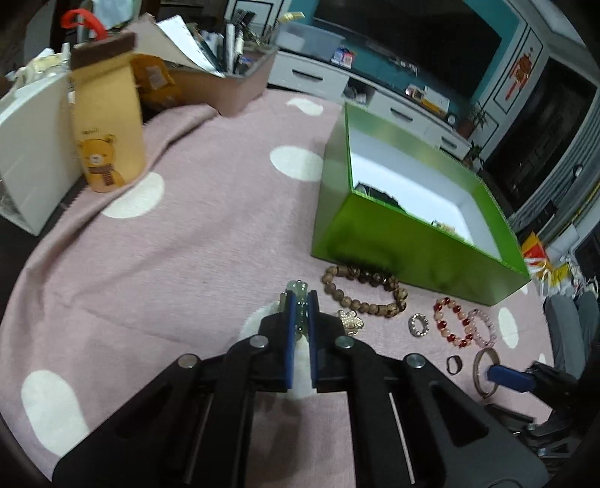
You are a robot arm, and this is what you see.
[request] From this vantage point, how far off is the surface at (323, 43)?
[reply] 1207 millimetres
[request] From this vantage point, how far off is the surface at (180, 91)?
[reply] 237 millimetres
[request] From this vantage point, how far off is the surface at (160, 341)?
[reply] 112 millimetres
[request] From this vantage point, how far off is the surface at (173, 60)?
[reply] 179 millimetres
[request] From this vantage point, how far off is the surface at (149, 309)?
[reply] 121 millimetres
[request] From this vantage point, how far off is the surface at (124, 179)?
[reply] 162 millimetres
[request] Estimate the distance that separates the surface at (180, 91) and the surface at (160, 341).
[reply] 302 millimetres
